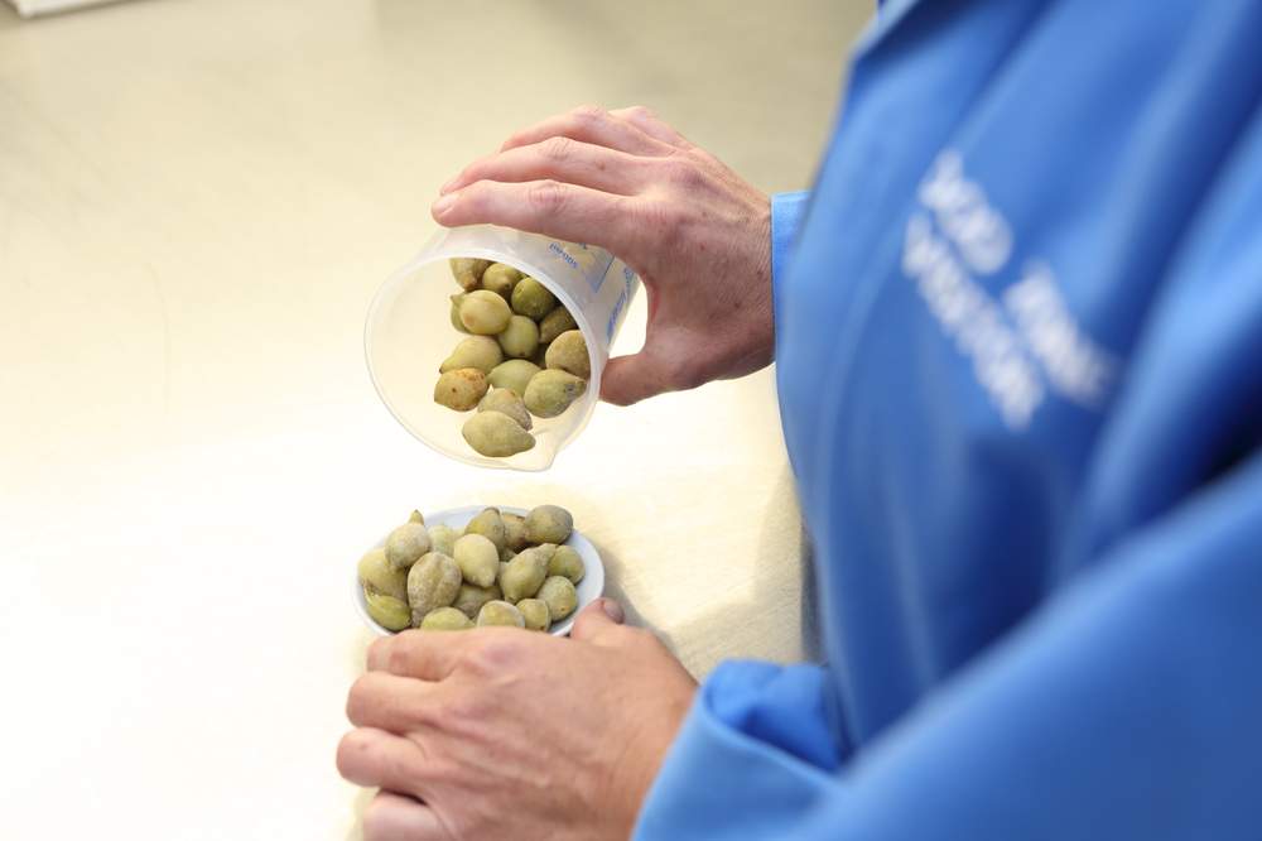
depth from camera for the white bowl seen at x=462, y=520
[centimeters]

The depth is 83 centimeters.

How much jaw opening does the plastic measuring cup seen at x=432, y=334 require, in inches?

Best guess: 4 inches.

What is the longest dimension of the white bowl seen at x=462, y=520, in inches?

I'd say 4 inches.

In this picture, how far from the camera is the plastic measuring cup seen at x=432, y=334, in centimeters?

Approximately 86 centimeters.

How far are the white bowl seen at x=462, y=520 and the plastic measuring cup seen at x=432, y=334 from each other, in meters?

Looks like 0.08 meters.

